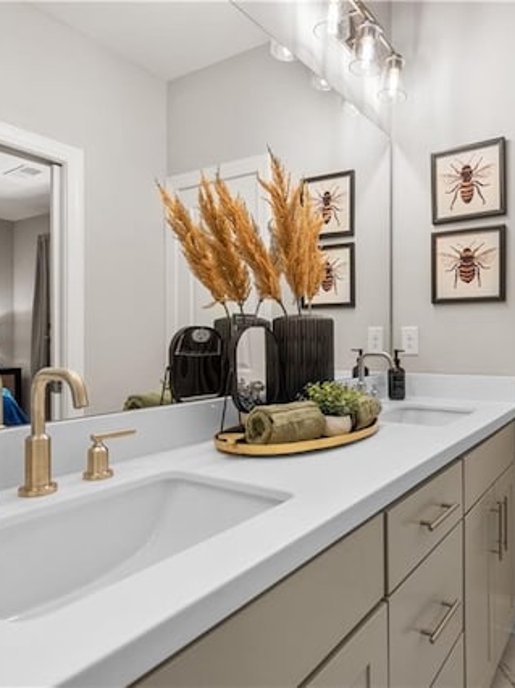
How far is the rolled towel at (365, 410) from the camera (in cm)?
136.1
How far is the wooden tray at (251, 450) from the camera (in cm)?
115.5
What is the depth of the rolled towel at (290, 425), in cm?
115.8
